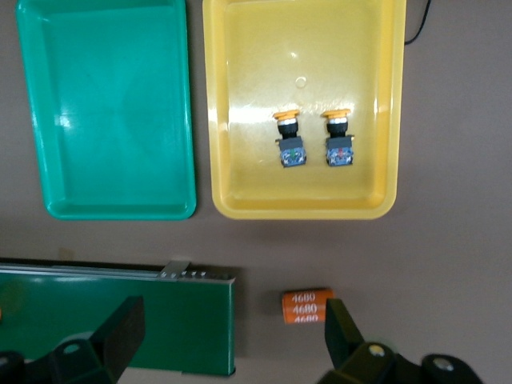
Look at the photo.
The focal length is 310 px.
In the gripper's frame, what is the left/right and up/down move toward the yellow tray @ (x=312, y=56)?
right 91 mm, up 220 mm

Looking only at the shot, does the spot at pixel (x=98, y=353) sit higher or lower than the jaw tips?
lower

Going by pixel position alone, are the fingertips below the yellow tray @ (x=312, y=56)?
yes

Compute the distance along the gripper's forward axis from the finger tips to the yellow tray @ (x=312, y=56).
300 mm

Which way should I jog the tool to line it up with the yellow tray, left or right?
right

